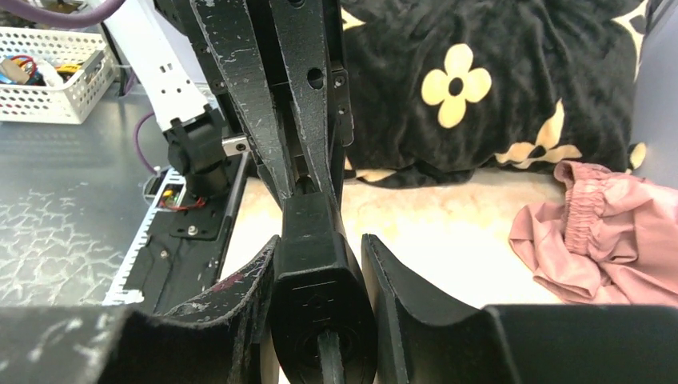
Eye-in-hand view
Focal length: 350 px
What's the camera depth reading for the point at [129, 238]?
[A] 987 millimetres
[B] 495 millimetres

B

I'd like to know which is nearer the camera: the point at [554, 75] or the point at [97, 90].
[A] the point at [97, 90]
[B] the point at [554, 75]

B

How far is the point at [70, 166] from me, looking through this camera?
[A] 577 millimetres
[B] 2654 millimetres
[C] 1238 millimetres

A

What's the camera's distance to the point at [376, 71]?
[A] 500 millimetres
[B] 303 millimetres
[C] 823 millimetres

A

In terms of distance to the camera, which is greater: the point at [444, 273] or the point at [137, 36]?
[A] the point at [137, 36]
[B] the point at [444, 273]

B

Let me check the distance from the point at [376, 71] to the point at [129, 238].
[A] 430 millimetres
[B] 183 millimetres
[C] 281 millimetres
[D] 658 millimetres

A

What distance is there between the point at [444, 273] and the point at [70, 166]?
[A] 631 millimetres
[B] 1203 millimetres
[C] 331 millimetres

A

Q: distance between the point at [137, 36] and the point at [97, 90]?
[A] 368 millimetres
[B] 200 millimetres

A

